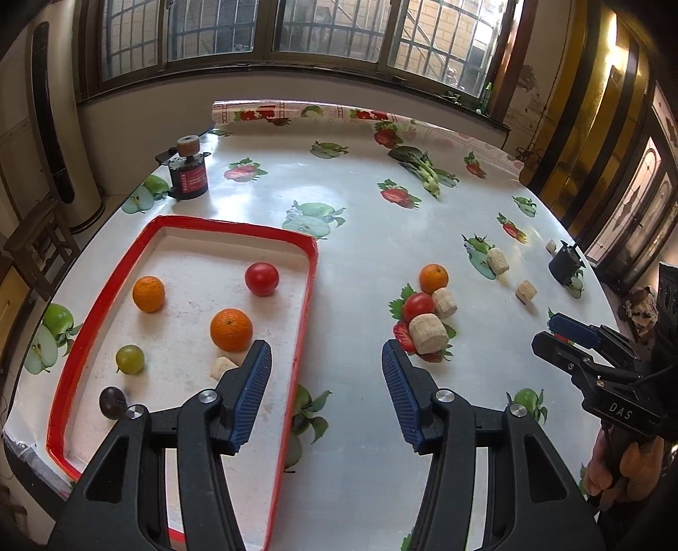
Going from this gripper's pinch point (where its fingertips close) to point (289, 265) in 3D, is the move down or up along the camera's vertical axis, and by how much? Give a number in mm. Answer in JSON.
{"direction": "up", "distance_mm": 48}

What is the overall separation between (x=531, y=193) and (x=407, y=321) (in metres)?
0.672

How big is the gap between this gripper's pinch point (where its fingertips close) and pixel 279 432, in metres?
0.101

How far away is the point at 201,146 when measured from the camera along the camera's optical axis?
18.05 inches

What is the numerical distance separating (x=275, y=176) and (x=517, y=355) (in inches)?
17.53

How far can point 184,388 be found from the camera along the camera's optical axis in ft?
0.594

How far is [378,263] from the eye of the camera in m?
0.308

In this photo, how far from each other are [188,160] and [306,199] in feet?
0.623

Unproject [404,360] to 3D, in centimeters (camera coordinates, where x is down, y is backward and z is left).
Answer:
(3.3, -9.9, -3.2)

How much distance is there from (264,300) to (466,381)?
221 mm

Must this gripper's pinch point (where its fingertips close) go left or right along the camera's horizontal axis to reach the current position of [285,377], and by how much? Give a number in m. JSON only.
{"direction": "left", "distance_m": 0.033}

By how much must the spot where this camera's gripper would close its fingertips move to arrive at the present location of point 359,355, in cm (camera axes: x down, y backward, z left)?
(3.6, -9.9, -3.1)

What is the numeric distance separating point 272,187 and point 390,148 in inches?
13.55

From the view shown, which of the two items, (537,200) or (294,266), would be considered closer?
(294,266)

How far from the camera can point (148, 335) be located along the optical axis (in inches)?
8.01

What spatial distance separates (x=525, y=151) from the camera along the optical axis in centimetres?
107.4

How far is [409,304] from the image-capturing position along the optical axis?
249 millimetres

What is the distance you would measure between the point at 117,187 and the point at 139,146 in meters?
0.484

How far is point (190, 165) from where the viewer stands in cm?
31.2

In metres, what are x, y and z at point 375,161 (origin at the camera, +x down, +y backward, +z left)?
(-0.248, -0.508, -0.106)

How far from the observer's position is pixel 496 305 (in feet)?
0.961

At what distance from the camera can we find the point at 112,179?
1400 millimetres

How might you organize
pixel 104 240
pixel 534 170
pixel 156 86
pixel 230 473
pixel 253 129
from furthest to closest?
pixel 534 170, pixel 156 86, pixel 253 129, pixel 104 240, pixel 230 473

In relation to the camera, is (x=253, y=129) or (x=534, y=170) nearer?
(x=253, y=129)

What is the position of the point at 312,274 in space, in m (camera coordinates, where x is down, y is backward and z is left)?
(-0.003, -0.245, 0.012)

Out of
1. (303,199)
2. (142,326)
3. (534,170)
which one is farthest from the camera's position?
(534,170)
